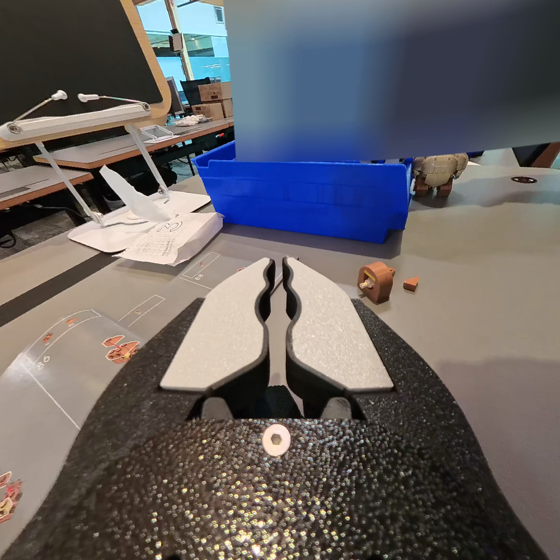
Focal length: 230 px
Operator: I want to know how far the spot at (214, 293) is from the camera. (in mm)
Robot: roughly 97 millimetres
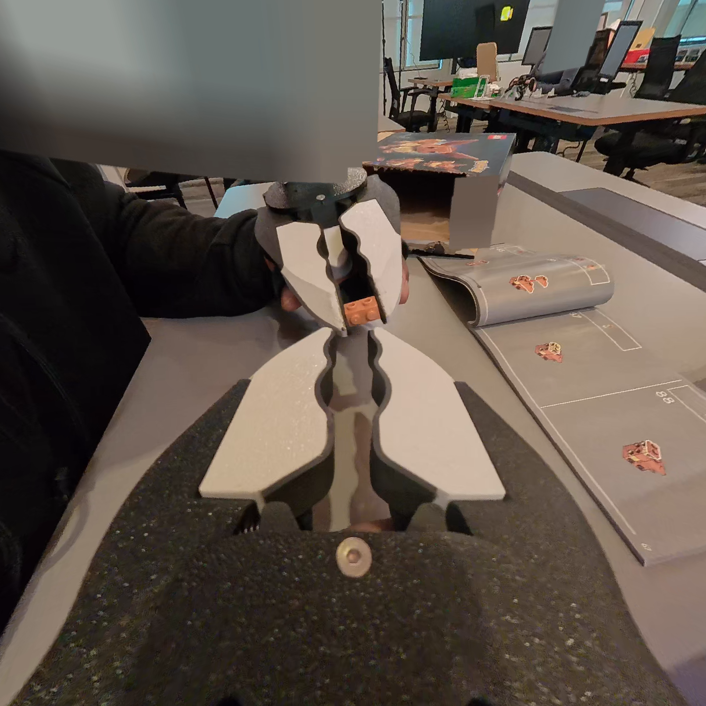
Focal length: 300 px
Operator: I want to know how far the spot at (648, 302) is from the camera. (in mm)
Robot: roughly 295 millimetres
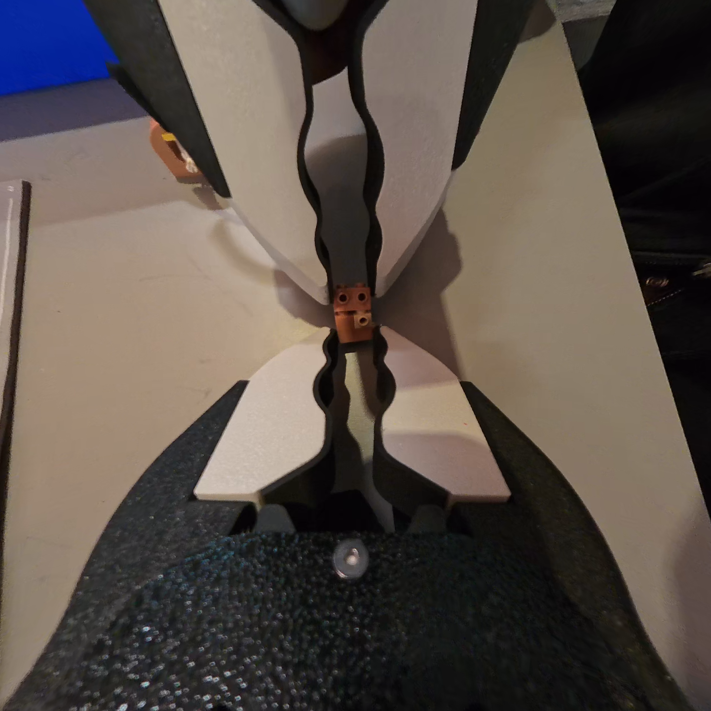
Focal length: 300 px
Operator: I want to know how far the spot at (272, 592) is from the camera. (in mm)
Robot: roughly 45 millimetres
